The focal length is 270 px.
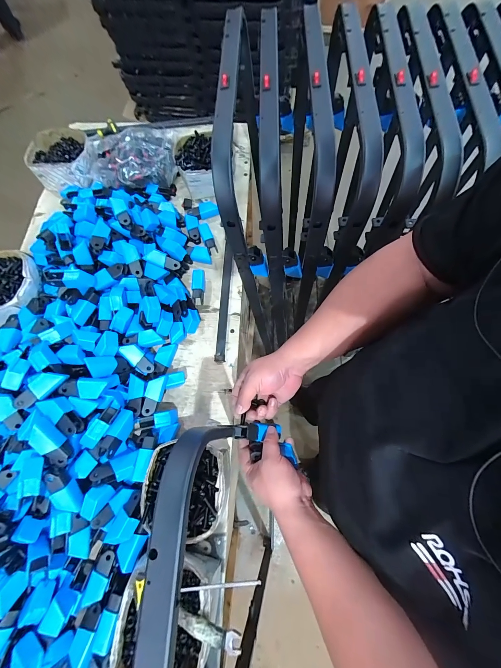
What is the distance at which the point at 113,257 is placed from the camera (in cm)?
62.3

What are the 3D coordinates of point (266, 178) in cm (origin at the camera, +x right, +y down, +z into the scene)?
(2.5, -24.2, 41.4)

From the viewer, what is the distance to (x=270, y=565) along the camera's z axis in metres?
1.100

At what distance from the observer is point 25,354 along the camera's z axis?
1.773 ft

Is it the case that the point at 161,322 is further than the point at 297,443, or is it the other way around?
the point at 297,443

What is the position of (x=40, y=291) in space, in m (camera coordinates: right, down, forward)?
(-0.516, -0.106, 0.653)

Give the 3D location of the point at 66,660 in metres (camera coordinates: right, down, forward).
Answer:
(-0.302, 0.539, 0.437)

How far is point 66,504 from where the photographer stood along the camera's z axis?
455mm

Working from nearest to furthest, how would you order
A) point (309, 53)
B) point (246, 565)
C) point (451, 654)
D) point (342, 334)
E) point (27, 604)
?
point (451, 654), point (342, 334), point (27, 604), point (309, 53), point (246, 565)

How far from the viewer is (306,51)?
632mm

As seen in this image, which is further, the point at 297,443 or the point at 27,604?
the point at 297,443

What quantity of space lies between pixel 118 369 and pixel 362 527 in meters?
0.485

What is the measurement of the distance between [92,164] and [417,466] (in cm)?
107.3

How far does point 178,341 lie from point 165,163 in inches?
21.37

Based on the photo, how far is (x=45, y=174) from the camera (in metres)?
0.791

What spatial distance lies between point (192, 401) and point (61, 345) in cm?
29.4

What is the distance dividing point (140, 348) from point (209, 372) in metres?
0.161

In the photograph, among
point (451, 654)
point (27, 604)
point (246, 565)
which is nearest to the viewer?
point (451, 654)

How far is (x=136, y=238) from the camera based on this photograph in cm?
67.2

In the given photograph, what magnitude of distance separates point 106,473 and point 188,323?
33.1 cm

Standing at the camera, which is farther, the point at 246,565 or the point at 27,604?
the point at 246,565

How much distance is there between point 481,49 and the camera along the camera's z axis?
0.566 metres

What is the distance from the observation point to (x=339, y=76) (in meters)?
0.612
